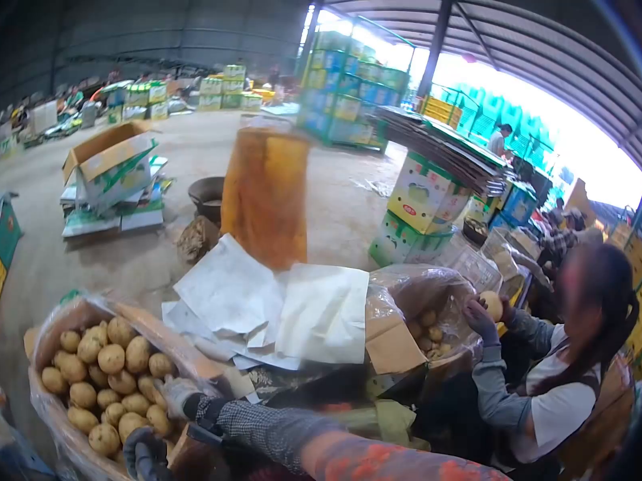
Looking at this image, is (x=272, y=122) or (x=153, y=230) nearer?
(x=272, y=122)

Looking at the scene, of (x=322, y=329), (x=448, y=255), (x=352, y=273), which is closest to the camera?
(x=322, y=329)

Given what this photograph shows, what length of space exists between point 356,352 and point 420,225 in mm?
912

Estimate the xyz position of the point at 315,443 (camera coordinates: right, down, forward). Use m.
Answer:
(-0.002, 0.247, 0.226)

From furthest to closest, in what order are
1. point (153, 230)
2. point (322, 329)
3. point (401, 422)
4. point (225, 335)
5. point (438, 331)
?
point (153, 230)
point (438, 331)
point (322, 329)
point (225, 335)
point (401, 422)

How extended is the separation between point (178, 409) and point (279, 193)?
0.678 metres

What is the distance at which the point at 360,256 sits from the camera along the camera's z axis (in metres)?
1.424

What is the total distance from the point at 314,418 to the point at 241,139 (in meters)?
0.732

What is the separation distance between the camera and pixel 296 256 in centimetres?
92.7

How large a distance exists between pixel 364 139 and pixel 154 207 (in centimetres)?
271.1

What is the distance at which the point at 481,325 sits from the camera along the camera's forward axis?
864 millimetres

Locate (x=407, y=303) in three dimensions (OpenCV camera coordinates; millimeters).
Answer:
(368, 266, 978)

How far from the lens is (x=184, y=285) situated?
715mm

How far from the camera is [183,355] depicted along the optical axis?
451 millimetres

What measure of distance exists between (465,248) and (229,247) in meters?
1.305

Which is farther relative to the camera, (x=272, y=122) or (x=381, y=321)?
(x=272, y=122)

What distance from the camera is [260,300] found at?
73.2 centimetres

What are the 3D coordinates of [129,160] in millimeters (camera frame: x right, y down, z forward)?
(-933, -400, 899)

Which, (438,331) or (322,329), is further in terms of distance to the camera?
(438,331)

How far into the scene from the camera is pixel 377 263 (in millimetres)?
1404

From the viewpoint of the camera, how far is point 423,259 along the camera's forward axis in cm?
123.6

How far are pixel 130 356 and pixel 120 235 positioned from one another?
92.3 cm

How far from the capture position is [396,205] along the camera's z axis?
4.645 ft
